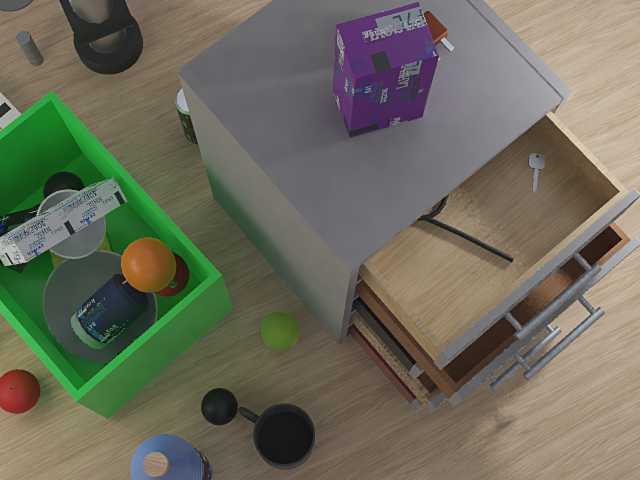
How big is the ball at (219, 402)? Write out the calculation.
True span ≈ 5.4 cm
Endpoints: (219, 388), (219, 424)
Span in pixels = 424 − 388 = 36 px
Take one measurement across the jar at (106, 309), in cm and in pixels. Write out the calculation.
True span ≈ 6.9 cm
Endpoints: (93, 295), (124, 329)
Span in pixels = √((124 − 93)² + (329 − 295)²) = 46 px
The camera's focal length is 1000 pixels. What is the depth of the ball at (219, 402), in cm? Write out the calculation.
Distance = focal length × true span / span in pixels = 1000 × 5.4 / 36 = 150.0 cm
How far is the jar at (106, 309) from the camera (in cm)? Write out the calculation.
Distance = focal length × true span / span in pixels = 1000 × 6.9 / 46 = 150.0 cm
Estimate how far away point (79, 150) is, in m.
1.664
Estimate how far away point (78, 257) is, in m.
1.504
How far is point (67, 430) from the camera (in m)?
1.556
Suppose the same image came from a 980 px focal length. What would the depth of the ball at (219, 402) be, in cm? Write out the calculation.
Distance = focal length × true span / span in pixels = 980 × 5.4 / 36 = 147.0 cm
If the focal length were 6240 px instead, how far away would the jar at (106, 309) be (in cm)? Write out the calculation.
Distance = focal length × true span / span in pixels = 6240 × 6.9 / 46 = 936.0 cm
